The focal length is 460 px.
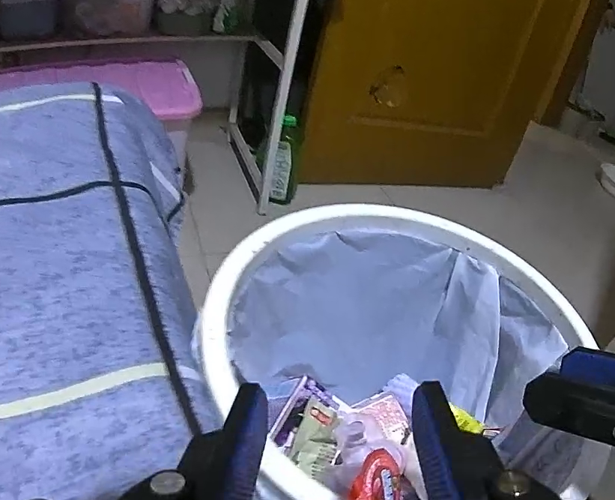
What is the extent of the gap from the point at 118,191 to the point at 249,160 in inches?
39.05

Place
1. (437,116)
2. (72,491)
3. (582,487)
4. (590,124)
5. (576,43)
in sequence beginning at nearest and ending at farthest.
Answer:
(72,491) → (582,487) → (437,116) → (576,43) → (590,124)

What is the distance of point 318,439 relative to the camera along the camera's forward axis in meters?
0.272

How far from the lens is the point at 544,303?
0.291 meters

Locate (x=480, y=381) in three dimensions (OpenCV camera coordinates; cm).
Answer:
(13.3, 10.1, 32.8)

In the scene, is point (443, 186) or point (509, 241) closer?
point (509, 241)

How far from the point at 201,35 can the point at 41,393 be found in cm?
109.4

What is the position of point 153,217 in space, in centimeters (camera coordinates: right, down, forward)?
(-10.0, -2.2, 28.9)

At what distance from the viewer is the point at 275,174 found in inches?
45.83

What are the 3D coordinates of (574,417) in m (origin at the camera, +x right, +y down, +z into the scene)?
(0.087, 0.054, 0.125)

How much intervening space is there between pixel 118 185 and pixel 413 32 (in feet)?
3.433

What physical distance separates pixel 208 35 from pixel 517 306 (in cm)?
104.8

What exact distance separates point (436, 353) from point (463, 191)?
1.281 meters

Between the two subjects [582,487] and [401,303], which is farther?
[401,303]

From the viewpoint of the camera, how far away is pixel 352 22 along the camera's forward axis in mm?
1037

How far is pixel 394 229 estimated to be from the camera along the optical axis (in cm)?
33.2

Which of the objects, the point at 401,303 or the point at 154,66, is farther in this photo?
the point at 154,66

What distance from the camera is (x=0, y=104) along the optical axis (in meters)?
0.352

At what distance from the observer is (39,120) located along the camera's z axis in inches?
13.36

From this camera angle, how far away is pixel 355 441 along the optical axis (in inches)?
11.27

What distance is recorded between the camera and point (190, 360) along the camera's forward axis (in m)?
0.206

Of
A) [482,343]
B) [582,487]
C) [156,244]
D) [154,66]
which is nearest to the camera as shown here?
[582,487]

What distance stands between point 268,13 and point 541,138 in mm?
1834
